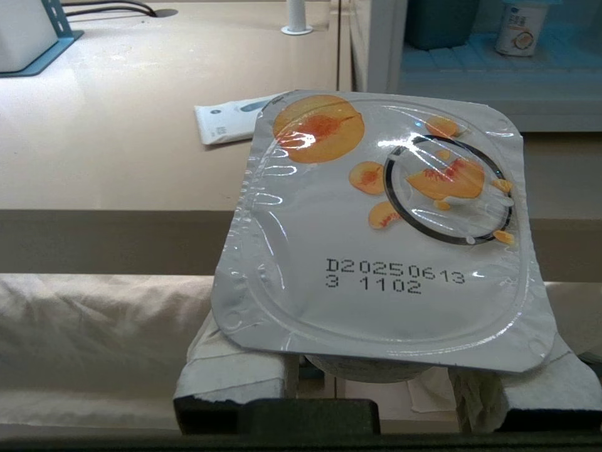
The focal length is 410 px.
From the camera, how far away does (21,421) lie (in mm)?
755

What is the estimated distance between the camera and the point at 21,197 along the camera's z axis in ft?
1.315

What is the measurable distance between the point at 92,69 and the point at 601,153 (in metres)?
0.682

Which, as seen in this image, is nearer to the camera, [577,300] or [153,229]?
[153,229]

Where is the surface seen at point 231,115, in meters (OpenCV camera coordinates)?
(-0.081, -0.130, 0.487)

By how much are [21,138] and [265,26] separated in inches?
17.76

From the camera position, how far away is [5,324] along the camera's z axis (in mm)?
743

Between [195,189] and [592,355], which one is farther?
[592,355]

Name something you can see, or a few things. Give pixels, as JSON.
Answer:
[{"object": "sealed yogurt-type cup", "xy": [385, 231]}]

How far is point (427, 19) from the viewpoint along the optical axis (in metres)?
0.462

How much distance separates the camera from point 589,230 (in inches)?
13.83

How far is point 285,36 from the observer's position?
704 mm

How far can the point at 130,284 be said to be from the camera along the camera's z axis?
0.717m

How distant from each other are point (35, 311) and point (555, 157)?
814 mm

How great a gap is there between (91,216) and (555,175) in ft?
1.460

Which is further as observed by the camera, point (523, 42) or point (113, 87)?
point (113, 87)

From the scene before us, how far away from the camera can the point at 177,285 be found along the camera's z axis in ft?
2.287

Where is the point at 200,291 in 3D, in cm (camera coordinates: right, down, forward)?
(-16.2, 10.6, 67.7)
